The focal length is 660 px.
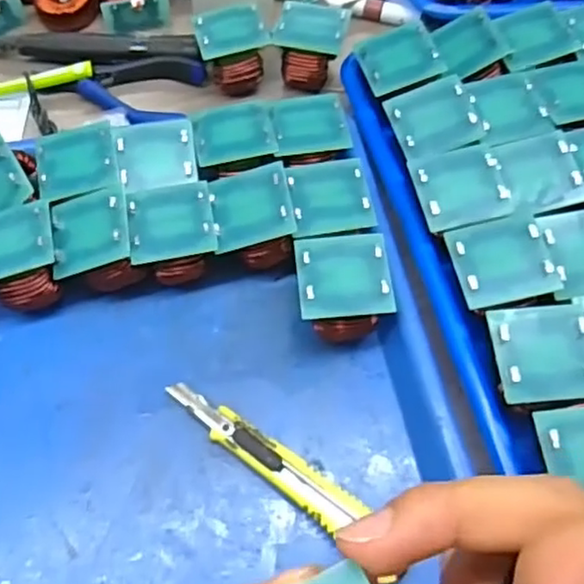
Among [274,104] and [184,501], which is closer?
[184,501]

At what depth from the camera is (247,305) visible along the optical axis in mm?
386

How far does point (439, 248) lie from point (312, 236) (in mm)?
72

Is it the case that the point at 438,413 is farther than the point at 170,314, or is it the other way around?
the point at 170,314

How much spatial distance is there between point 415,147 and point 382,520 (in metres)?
0.292

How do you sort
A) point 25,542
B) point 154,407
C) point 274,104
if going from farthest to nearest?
point 274,104 > point 154,407 > point 25,542

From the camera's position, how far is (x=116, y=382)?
36.2 centimetres

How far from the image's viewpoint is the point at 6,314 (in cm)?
37.1

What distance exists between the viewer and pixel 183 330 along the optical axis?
37.7 centimetres

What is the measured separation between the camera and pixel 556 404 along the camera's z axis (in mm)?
324

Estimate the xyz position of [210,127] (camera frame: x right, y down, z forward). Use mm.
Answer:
(-49, -98, 389)

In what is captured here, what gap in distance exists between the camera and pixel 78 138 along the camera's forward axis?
379 millimetres

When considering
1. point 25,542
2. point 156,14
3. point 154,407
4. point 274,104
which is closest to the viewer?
point 25,542

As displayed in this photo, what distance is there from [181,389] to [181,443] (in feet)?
0.090

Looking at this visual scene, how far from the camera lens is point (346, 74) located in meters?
0.441

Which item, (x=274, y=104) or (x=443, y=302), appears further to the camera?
(x=274, y=104)

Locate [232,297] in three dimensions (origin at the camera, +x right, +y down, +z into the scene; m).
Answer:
(-0.035, 0.003, 0.388)

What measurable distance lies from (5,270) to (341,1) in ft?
1.066

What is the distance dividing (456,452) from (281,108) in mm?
219

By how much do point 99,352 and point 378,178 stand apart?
0.193 m

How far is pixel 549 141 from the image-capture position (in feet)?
1.253

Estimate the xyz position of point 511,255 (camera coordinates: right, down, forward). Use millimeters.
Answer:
(112, -19, 349)

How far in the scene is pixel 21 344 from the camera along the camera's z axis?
1.205ft
